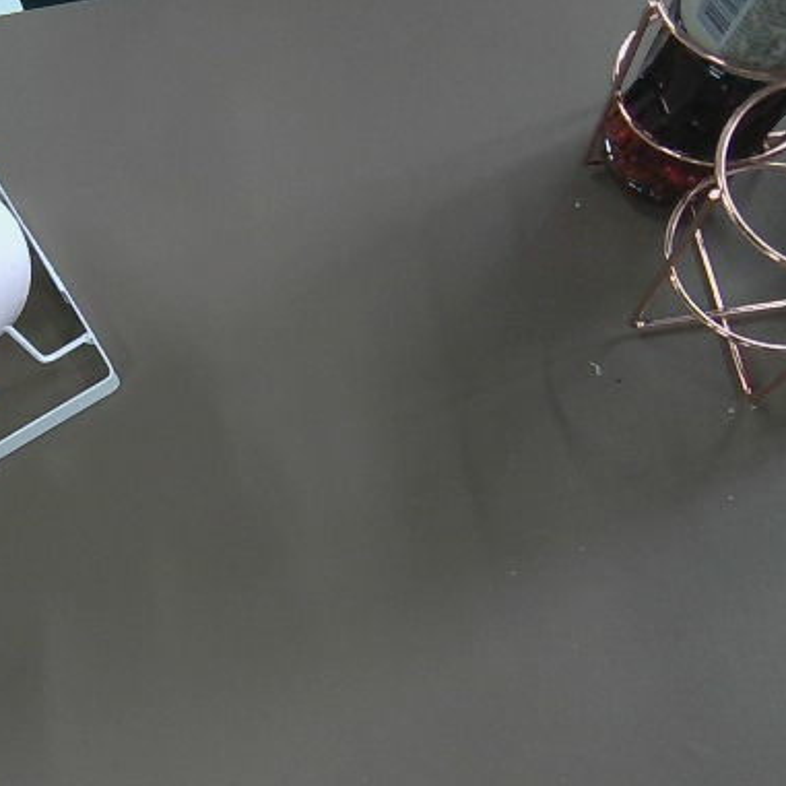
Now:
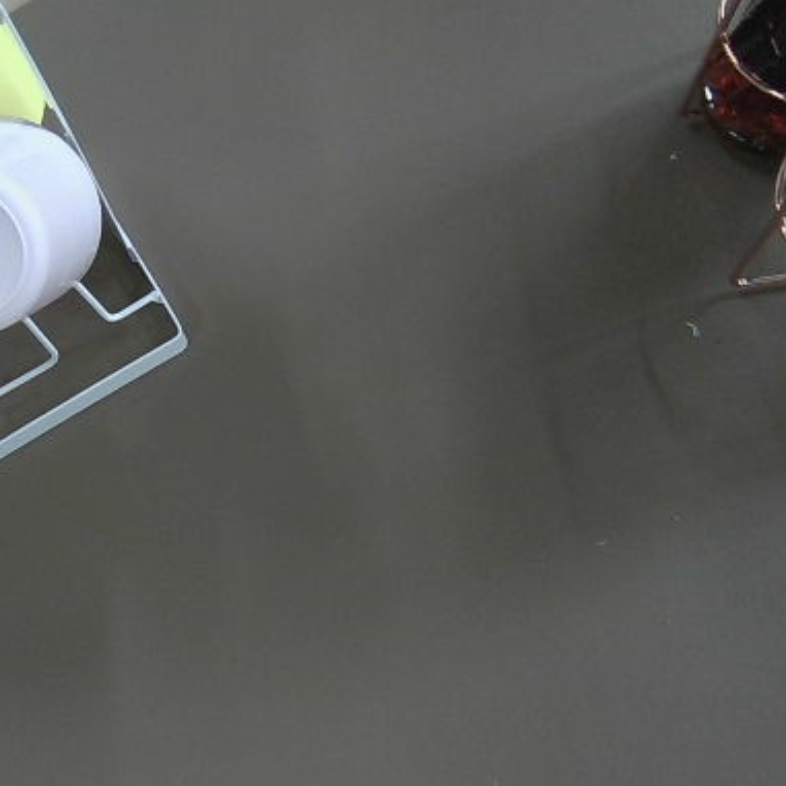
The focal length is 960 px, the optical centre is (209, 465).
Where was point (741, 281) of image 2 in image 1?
[639, 324]
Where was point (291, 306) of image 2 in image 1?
[219, 346]
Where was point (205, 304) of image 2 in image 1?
[136, 344]
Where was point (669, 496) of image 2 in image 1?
[574, 527]
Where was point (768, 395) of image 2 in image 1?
[665, 430]
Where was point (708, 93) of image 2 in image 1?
[608, 146]
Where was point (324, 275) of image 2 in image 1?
[251, 317]
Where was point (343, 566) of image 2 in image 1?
[269, 598]
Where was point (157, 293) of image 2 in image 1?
[89, 335]
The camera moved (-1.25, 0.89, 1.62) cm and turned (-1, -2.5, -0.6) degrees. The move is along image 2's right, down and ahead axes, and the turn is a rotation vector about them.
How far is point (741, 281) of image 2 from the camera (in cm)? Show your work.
In image 1: (639, 324)
Lens distortion: small
Without the rotation = (639, 324) rotated by (1, 2.5, 0.6) degrees = (693, 309)
Parallax in x = 693 - 741 = -48 px
Pixels from centre = 693 - 209 = 484 px
Depth = (focal length * move right - pixels from centre * move ahead) / parallax = (960 * (-1.25) - 484 * 1.62) / (-48) = (-1200 - 784.08) / (-48) = -1984.08 / (-48) = 41.3 cm
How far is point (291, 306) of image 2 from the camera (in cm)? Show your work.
In image 1: (219, 346)
Lens distortion: small
Without the rotation = (219, 346) rotated by (1, 2.5, 0.6) degrees = (262, 329)
Parallax in x = 262 - 291 = -29 px
Pixels from centre = 262 - 209 = 53 px
Depth = (focal length * move right - pixels from centre * move ahead) / parallax = (960 * (-1.25) - 53 * 1.62) / (-29) = (-1200 - 85.86) / (-29) = -1285.86 / (-29) = 44.3 cm
